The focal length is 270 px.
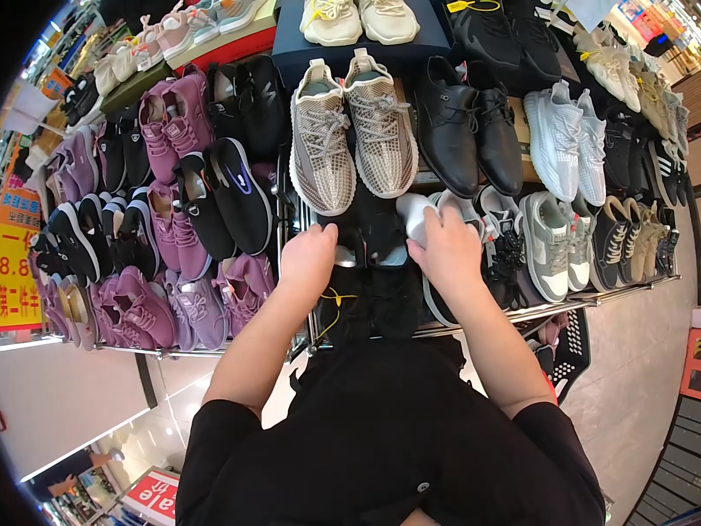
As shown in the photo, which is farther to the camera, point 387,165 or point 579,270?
point 579,270

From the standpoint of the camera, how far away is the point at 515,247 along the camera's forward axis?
16.68 inches

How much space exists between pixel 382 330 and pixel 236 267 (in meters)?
0.320

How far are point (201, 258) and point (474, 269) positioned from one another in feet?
1.832

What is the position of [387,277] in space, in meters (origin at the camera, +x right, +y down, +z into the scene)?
(0.065, 0.026, 0.468)

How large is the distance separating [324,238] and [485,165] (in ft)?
1.046

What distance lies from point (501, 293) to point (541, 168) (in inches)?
10.95

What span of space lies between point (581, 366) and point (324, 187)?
4.168 feet

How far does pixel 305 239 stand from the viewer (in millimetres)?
395

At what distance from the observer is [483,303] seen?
0.346 m

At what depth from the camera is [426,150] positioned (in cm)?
44.2

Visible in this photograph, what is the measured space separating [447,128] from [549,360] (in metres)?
0.932

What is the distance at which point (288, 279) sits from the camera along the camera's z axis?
0.375m

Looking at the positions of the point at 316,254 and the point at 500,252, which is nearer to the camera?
the point at 316,254

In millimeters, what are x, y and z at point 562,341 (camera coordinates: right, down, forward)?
(1007, 371, 951)

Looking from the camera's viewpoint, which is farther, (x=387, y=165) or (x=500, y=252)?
(x=500, y=252)

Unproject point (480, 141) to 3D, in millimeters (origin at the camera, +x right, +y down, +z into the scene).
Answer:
(230, -225, 413)

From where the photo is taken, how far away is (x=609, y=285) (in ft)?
1.580

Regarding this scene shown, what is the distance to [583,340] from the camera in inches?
32.64

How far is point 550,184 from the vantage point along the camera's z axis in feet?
1.346

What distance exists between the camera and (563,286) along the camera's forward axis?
0.485 m
